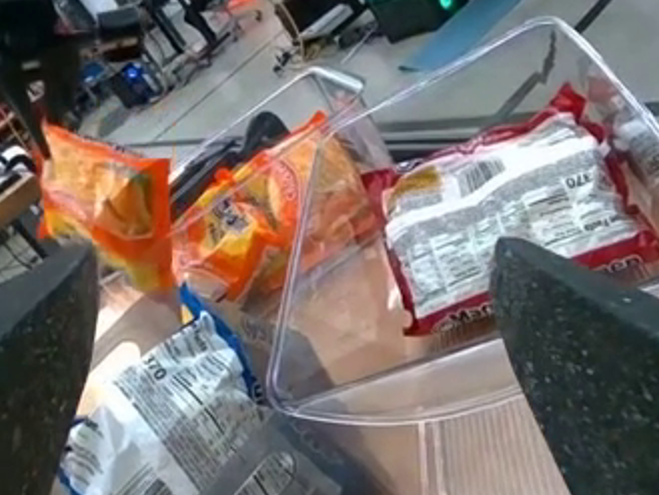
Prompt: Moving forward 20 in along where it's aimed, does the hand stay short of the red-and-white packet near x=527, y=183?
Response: Nope.

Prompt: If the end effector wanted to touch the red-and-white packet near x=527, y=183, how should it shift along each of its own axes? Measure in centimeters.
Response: Right 13.5 cm, down 6.7 cm, forward 20.3 cm.

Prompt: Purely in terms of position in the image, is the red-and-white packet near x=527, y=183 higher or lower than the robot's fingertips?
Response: Higher.

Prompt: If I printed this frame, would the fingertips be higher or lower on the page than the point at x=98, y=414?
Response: Higher.

